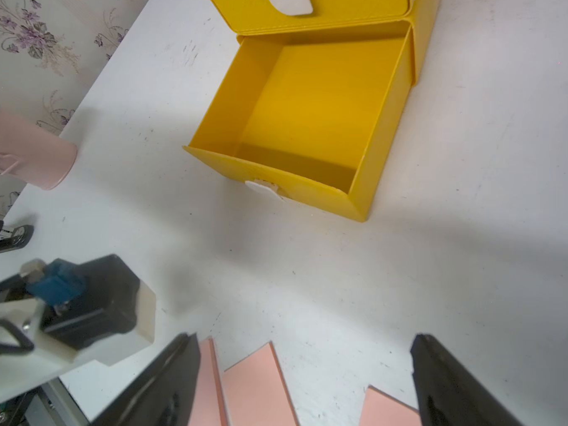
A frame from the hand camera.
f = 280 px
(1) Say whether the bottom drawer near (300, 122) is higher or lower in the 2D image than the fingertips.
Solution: Higher.
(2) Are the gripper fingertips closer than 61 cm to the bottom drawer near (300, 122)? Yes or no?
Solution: Yes.
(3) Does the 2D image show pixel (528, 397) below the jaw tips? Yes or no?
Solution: Yes.
